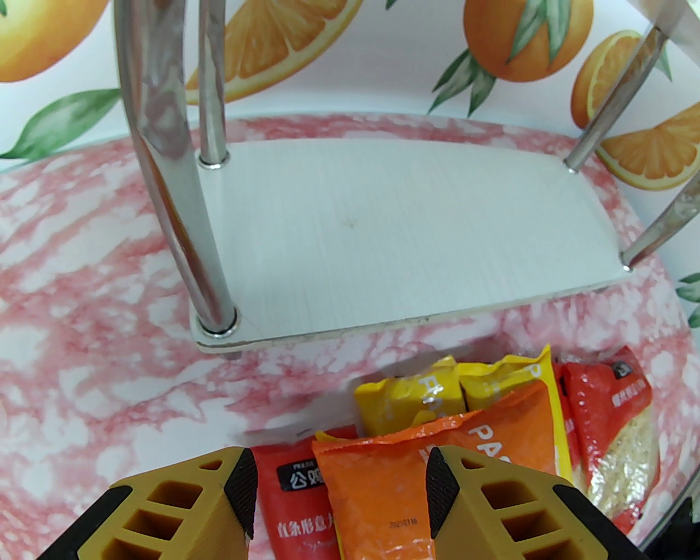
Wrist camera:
If I'm looking through this camera, how far away is the red pack at 290,492? 0.222 m, roughly.
depth of the red bag at 607,404 relative to the orange bag at 383,492, how much more Around 0.078 m, I think.
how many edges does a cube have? a cube has 12 edges.
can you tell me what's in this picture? a gripper is reaching toward some colorful food packets on a pink and white marbled surface, next to a white shelf with shiny posts and a backdrop with a fruit pattern.
I need the actual distance from the orange bag at 383,492 to the point at 470,443, not the on-screen one. Looks like 0.070 m.
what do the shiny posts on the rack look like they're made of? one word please metal
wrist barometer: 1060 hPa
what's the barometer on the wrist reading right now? the wrist barometer reads 1060 hPa.
